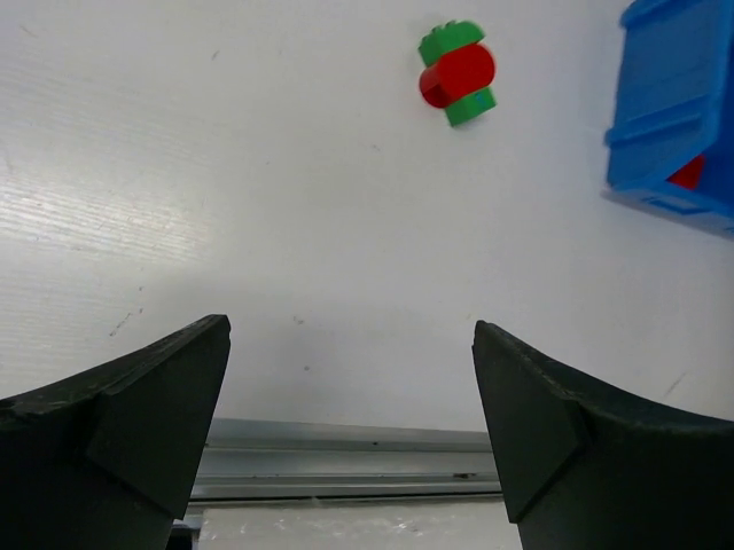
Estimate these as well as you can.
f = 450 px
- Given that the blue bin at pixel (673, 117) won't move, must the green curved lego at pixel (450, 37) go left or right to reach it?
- right
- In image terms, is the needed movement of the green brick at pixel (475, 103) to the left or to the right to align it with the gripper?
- left
